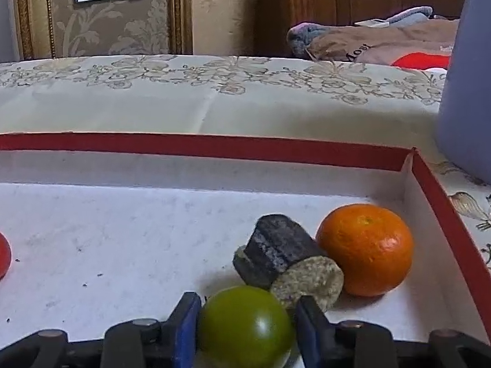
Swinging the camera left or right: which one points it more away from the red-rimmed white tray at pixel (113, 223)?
right
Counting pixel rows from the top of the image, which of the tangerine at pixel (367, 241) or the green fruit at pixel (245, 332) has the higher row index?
the green fruit
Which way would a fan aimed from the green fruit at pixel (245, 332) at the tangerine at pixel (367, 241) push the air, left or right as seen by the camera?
right
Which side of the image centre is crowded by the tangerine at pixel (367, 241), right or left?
right
